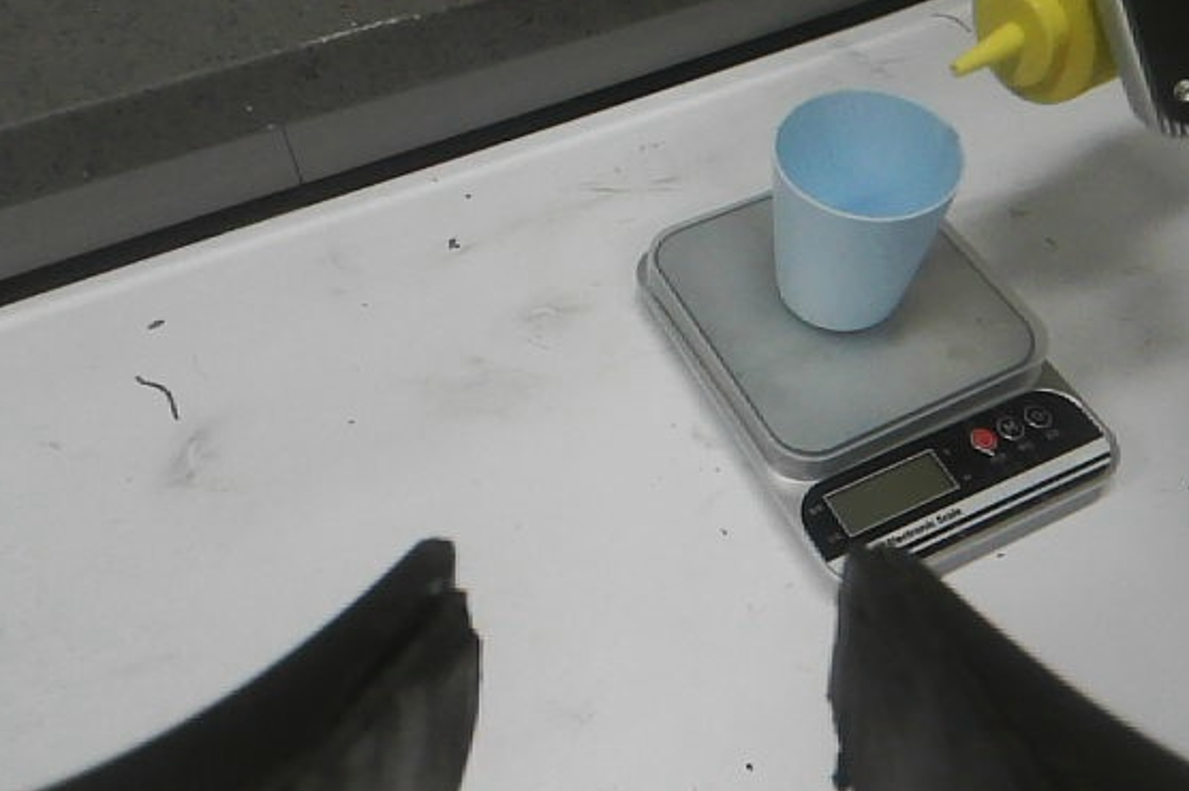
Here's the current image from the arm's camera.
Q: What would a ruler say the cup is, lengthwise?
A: 98 mm
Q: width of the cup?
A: 66 mm
